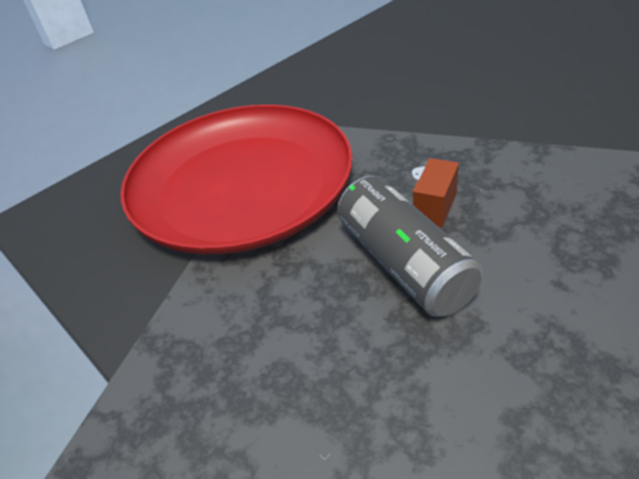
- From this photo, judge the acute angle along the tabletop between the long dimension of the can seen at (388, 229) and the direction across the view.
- approx. 61 deg
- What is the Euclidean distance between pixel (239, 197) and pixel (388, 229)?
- approx. 7.5in
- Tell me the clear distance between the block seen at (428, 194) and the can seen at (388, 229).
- approx. 0.4in
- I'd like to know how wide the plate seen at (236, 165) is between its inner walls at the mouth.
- approx. 9.0in
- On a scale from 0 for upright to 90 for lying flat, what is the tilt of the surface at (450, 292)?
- approx. 0 deg
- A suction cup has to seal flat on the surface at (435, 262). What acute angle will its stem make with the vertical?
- approx. 21 deg
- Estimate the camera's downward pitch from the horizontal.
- approx. 43 deg
